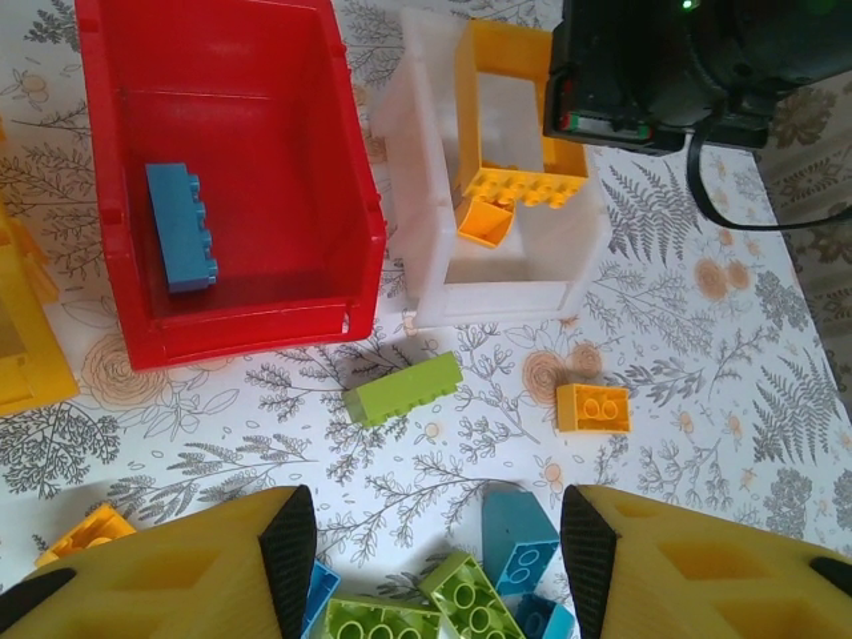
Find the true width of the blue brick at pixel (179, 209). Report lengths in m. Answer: approx. 0.022 metres
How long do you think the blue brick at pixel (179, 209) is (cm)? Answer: approx. 6.6 centimetres
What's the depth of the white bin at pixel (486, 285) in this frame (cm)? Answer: approx. 31.1 centimetres
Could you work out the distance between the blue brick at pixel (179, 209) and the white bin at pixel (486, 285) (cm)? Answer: approx. 17.2 centimetres
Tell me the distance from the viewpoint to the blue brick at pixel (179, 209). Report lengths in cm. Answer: approx. 26.1 centimetres
